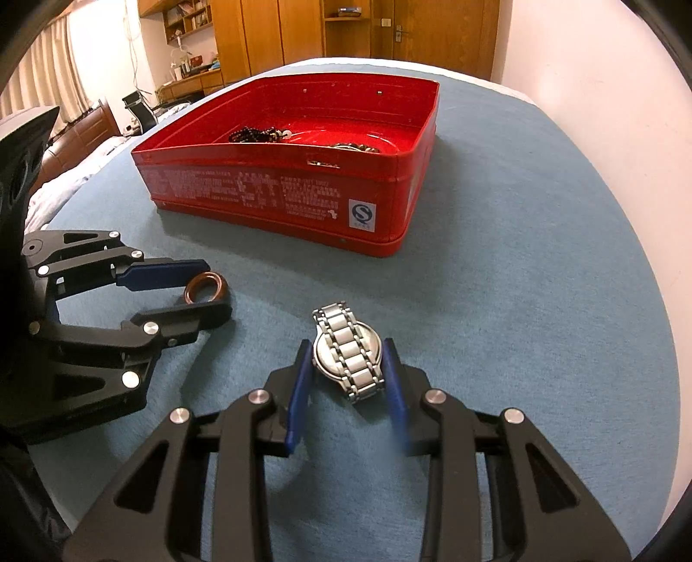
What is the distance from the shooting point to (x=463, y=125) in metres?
0.306

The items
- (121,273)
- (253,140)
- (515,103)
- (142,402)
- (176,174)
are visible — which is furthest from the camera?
(515,103)

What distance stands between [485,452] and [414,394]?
0.107ft

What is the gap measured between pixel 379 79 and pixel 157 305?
0.317 metres

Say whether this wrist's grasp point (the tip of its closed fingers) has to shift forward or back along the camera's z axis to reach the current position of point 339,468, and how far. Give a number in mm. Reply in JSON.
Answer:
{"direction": "back", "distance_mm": 38}

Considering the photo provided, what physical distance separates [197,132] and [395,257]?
260 mm

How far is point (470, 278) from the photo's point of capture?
0.148 metres

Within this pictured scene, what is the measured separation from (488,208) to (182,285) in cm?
22.9

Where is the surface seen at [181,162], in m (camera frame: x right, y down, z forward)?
(-0.118, -0.085, 0.147)

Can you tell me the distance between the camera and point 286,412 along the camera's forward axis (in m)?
0.074

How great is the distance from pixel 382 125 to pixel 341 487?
1.120 feet

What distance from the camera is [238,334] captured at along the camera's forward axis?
129 millimetres

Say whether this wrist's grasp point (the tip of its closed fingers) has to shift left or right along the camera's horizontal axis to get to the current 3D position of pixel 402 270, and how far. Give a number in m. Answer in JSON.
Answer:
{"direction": "right", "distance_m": 0.031}

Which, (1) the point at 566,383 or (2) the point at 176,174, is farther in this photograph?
(2) the point at 176,174

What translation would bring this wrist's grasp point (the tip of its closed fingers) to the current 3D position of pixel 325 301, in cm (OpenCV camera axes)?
(-1.3, -2.6, 1.2)

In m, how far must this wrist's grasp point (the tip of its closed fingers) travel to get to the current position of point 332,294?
0.035

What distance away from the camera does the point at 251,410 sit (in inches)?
2.71

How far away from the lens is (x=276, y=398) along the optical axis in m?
0.079

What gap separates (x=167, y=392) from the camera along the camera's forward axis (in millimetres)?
107

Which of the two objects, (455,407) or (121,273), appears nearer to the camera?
(455,407)

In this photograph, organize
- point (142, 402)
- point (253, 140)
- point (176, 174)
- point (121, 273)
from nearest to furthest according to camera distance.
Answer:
point (142, 402)
point (121, 273)
point (176, 174)
point (253, 140)

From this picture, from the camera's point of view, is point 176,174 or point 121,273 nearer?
point 121,273

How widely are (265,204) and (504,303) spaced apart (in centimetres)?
15.7

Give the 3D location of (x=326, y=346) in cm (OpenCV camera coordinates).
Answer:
(-1.0, 2.8, 11.5)

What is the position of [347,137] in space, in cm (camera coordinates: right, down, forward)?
(-0.1, -16.0, 26.2)

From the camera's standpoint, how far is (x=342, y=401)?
110 millimetres

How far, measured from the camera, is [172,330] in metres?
0.101
